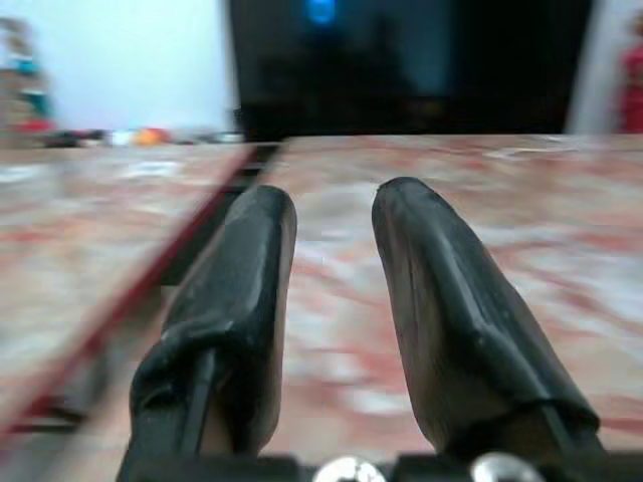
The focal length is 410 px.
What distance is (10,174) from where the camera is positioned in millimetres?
829

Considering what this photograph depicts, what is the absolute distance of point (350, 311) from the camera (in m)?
0.326

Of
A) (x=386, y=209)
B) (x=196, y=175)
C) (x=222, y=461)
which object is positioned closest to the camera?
(x=222, y=461)

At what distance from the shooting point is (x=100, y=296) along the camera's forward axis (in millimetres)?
386

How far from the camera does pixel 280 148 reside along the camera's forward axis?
2.833 ft

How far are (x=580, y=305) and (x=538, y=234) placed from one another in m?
0.135

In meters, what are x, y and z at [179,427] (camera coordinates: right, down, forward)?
(-0.022, 0.029, 0.063)

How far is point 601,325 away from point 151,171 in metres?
0.770

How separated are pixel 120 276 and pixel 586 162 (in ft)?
2.790

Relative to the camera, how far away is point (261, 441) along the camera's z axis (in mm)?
78

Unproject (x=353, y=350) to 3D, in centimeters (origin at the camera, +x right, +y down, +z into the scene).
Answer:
(2.4, 7.9, 28.5)

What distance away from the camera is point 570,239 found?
17.20 inches

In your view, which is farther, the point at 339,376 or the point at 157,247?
the point at 157,247

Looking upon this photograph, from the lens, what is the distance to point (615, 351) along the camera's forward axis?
285mm

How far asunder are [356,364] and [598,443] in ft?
0.725

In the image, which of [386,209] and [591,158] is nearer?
[386,209]

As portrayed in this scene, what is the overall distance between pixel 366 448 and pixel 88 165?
87.0 centimetres

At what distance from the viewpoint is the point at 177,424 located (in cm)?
6.3

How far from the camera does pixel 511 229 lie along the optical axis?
46.2 centimetres

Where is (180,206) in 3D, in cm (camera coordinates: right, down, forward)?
(-20.7, -4.9, 60.3)

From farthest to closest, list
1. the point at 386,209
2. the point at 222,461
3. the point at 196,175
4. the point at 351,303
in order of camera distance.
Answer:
the point at 196,175 > the point at 351,303 > the point at 386,209 > the point at 222,461

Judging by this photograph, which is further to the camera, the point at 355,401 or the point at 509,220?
the point at 509,220
